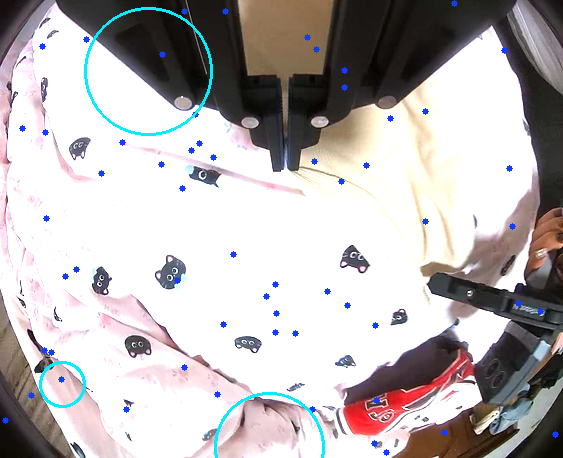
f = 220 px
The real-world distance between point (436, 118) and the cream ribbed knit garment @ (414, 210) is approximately 7 cm.
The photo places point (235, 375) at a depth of 24 cm.
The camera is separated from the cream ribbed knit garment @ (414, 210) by 14 cm.
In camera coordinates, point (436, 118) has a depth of 11 cm.
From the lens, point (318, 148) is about 13 cm away.
